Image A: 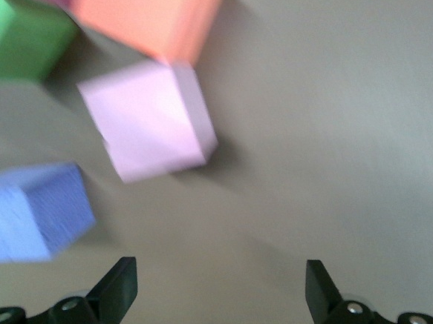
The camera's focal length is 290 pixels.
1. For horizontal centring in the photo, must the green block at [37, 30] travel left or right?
Right.
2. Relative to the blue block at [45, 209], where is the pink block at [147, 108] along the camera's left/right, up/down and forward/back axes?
Right by 0.091 m, up by 0.068 m, back by 0.040 m.
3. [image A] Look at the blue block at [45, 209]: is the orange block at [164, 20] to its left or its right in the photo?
Right.
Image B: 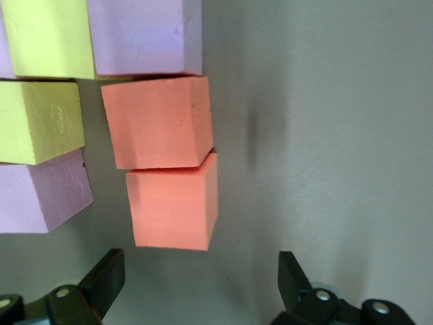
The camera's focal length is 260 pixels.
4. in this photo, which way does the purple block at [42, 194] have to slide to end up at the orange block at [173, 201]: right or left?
Right.
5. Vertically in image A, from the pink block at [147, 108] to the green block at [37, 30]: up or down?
Up.
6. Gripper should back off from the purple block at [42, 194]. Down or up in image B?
Down.
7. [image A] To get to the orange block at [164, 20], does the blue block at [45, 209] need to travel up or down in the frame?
Up.
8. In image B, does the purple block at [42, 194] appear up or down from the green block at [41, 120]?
Down.
